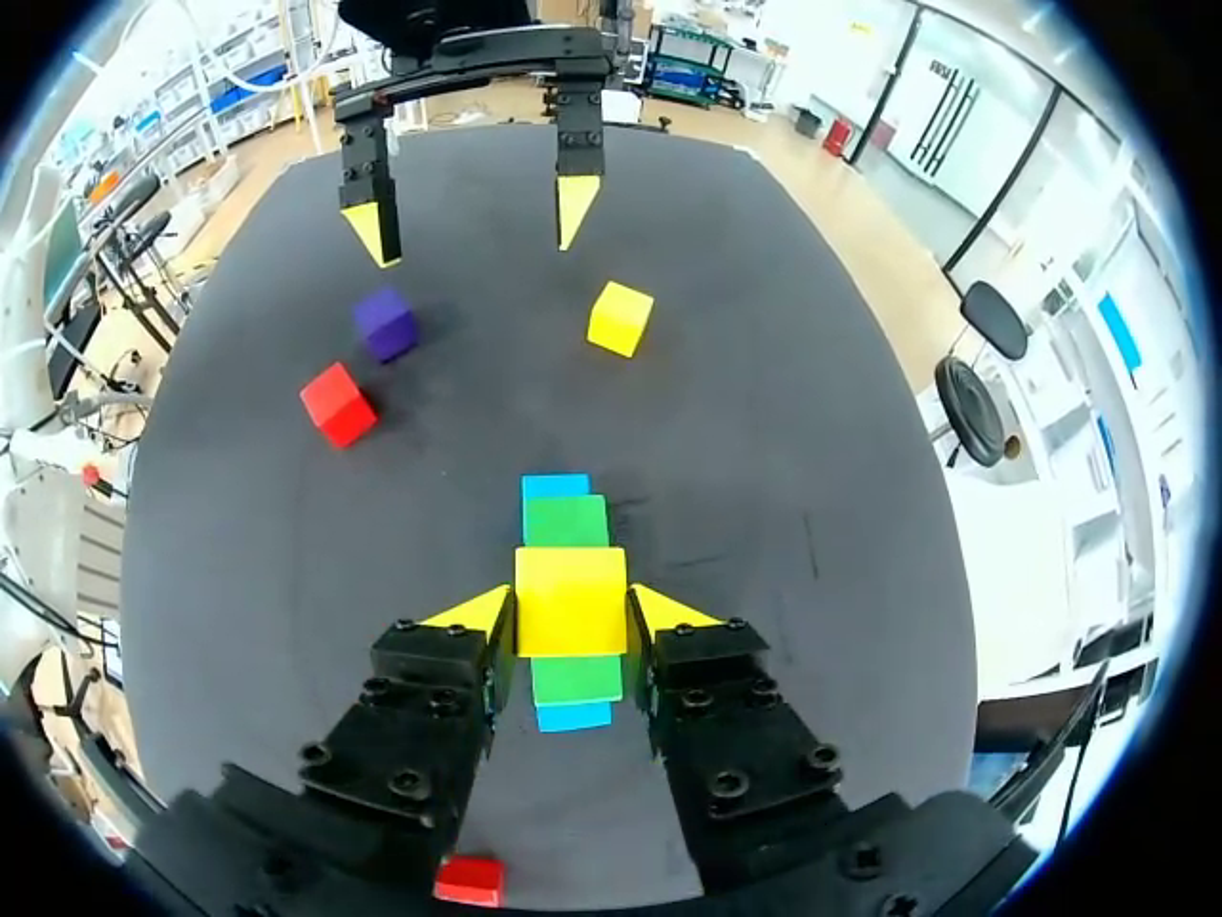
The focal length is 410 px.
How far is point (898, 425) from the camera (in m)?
0.261
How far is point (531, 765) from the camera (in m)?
0.147
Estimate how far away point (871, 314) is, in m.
0.317
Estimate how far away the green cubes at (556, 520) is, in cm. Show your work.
Actual size ≈ 2.9 cm
Edges: (524, 520), (606, 520)
Size in pixels = 606 - 524 = 82 px
Distance = focal length × actual size / size in pixels = 410 × 2.9 / 82 = 14.5 cm
